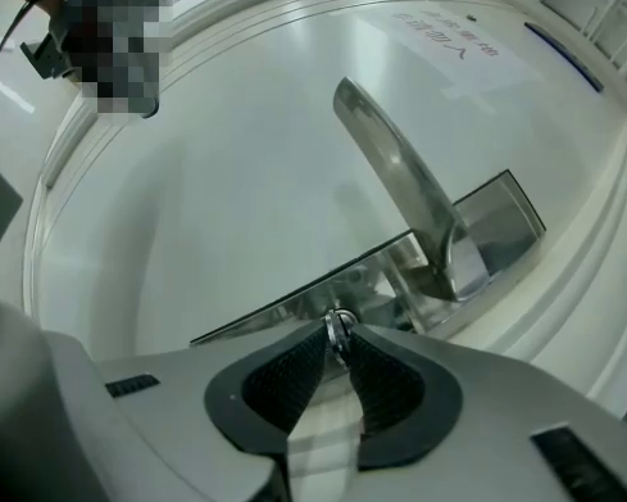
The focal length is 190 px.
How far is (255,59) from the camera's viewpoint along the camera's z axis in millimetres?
213

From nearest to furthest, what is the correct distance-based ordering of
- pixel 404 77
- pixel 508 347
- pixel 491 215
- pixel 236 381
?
pixel 236 381
pixel 508 347
pixel 491 215
pixel 404 77

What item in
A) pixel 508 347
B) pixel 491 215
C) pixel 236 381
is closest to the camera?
pixel 236 381

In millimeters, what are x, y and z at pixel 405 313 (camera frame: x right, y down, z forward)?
(64, 46, 126)

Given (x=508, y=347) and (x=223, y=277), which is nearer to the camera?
(x=508, y=347)

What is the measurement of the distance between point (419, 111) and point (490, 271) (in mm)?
169

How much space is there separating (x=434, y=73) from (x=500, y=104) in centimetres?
9.2

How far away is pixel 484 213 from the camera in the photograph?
12.1cm

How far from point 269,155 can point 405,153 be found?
14.1 cm

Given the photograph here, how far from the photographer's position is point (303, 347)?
9.2cm

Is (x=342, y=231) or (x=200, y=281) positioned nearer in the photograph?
(x=342, y=231)

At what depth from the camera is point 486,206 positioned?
12.1cm

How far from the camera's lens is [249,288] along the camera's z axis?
0.163 metres

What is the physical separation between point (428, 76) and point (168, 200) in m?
0.344

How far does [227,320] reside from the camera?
0.539ft

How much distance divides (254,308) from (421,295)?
0.131 metres

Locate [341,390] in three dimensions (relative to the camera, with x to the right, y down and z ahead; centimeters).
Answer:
(1.7, 10.3, 12.7)

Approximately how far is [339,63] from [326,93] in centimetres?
6.3

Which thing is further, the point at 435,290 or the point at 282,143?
the point at 282,143

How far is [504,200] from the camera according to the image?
11.7 cm

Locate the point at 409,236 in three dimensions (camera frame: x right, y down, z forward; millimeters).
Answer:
(72, -10, 133)

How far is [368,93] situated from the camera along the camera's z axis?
0.164 meters

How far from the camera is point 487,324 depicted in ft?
0.327
